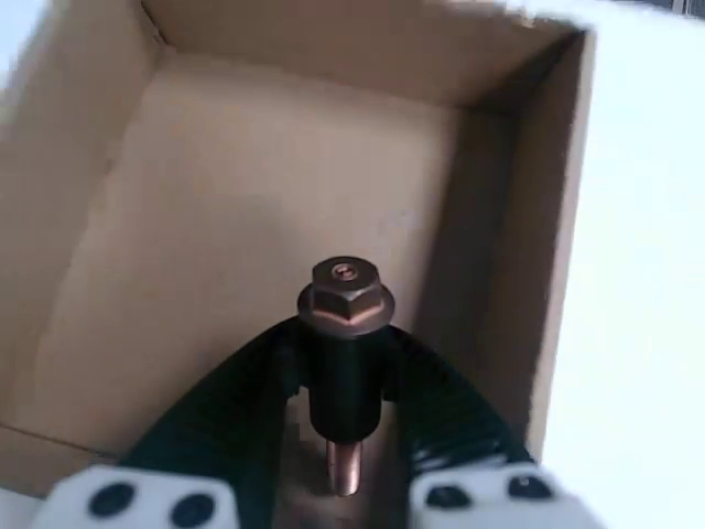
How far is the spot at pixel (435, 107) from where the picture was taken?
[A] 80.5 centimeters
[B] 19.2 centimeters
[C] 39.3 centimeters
[B] 19.2 centimeters
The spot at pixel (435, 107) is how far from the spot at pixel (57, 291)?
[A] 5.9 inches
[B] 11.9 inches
[A] 5.9 inches
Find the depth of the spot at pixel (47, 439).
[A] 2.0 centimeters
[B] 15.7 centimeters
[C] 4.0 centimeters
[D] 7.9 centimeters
[B] 15.7 centimeters
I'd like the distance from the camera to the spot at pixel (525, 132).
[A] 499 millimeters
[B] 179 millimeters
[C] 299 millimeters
[B] 179 millimeters
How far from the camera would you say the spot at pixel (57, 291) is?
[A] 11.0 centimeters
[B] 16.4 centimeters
[B] 16.4 centimeters
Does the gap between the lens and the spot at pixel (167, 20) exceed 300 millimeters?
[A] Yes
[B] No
[B] No
